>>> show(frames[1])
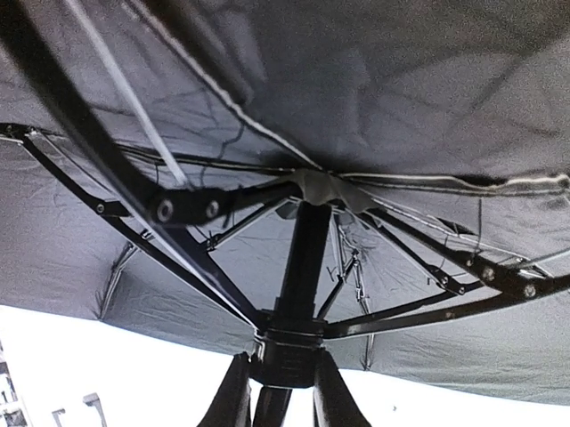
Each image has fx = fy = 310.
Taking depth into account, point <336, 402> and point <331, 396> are 0.3 centimetres apart.
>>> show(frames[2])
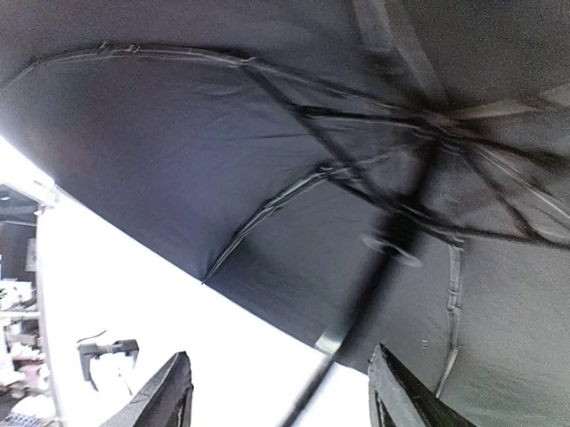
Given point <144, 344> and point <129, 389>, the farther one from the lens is point <144, 344>.
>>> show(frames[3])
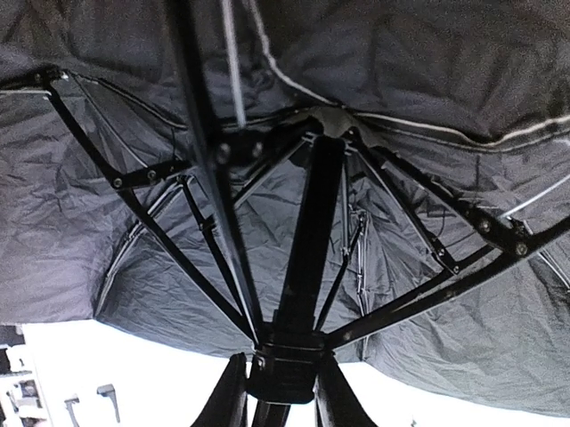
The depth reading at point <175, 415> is 64.8 centimetres.
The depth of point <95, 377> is 62.7 centimetres.
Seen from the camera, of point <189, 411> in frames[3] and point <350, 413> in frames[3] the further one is point <189, 411> in frames[3].
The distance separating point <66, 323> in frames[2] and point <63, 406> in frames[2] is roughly 26.9 centimetres.
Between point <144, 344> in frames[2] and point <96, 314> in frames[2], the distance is 15.9 centimetres.
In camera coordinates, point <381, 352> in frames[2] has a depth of 8.6 centimetres.
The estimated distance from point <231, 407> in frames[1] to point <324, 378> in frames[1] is 2.6 centimetres.
